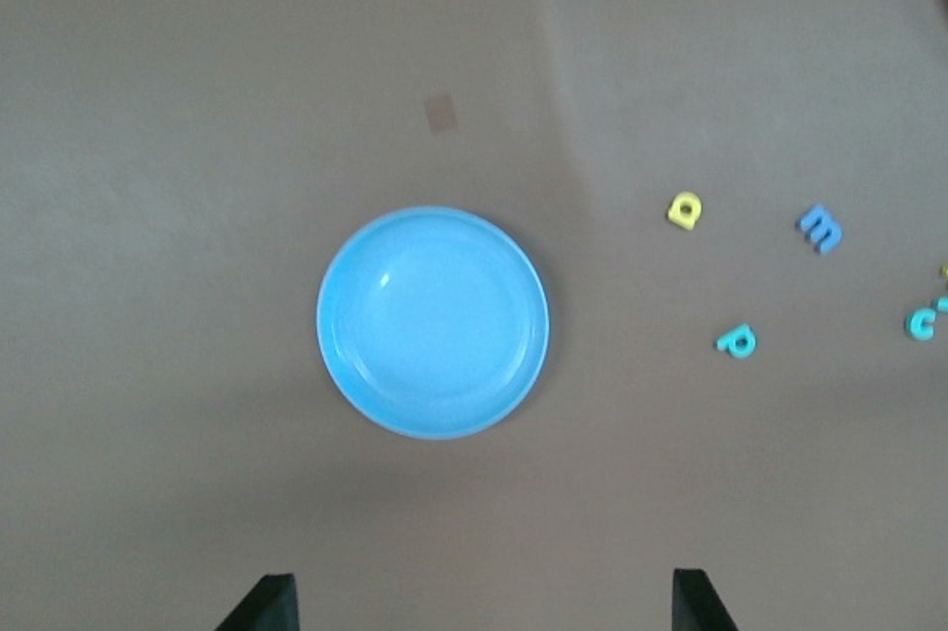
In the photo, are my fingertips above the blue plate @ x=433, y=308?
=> No.
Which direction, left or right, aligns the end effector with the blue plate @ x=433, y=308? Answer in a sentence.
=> Relative to my fingers, the blue plate @ x=433, y=308 is on my left.
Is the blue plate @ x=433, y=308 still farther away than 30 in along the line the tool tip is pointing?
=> No.
